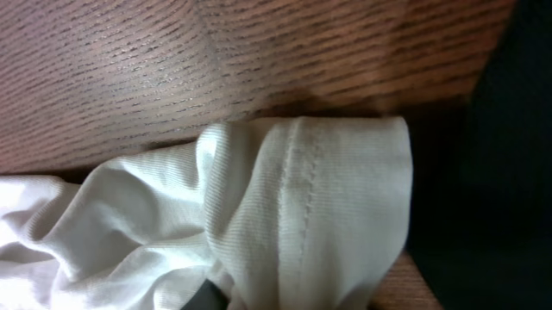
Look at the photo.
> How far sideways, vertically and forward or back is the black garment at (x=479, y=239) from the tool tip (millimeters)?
54 millimeters right; 21 millimeters up; 15 millimeters back
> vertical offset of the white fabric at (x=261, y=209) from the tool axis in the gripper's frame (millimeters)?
33 millimeters up
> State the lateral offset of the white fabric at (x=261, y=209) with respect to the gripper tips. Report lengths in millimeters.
2 millimeters left
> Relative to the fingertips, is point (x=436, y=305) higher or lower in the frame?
lower
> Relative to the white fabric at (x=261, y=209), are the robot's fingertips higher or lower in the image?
lower
